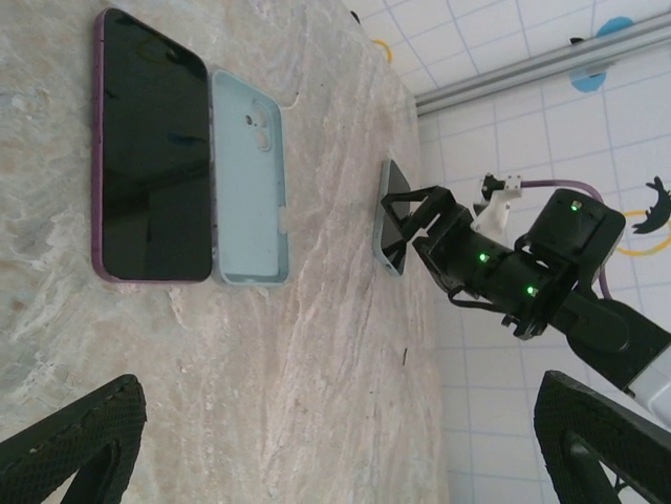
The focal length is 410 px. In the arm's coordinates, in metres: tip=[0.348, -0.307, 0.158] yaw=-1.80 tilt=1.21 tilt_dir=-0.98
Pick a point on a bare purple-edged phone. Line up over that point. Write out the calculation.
Bare purple-edged phone: at (153, 146)
Where the gripper would land: (20, 386)
Gap right in the picture ≈ 0.038 m
Gap up in the picture ≈ 0.126 m
Picture right, in the arm's axes = (cos(yaw), sin(yaw)) = (cos(-1.80), sin(-1.80)) = (-0.227, -0.974)
Picture up, in the arm's axes = (-sin(yaw), cos(yaw)) = (0.974, -0.227)
Move = gap right × picture right + gap up × picture up = 0.038 × (-0.227, -0.974) + 0.126 × (0.974, -0.227) = (0.114, -0.066) m
Goal = tip + move = (0.348, -0.307) + (0.114, -0.066) = (0.462, -0.373) m
Distance to move = √(0.114² + (-0.066)²) = 0.132 m
Lined up to begin with (within 0.02 m)? 0.132 ≥ 0.02, so no
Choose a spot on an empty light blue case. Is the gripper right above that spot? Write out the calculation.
Empty light blue case: at (250, 179)
Where the gripper would land: (20, 386)
Gap right in the picture ≈ 0.125 m
Gap up in the picture ≈ 0.144 m
Picture right, in the arm's axes = (cos(yaw), sin(yaw)) = (cos(-1.80), sin(-1.80)) = (-0.227, -0.974)
Picture up, in the arm's axes = (-sin(yaw), cos(yaw)) = (0.974, -0.227)
Move = gap right × picture right + gap up × picture up = 0.125 × (-0.227, -0.974) + 0.144 × (0.974, -0.227) = (0.112, -0.154) m
Goal = tip + move = (0.348, -0.307) + (0.112, -0.154) = (0.460, -0.461) m
Distance to move = √(0.112² + (-0.154)²) = 0.190 m
Lined up (within 0.02 m)? 0.190 ≥ 0.02, so no
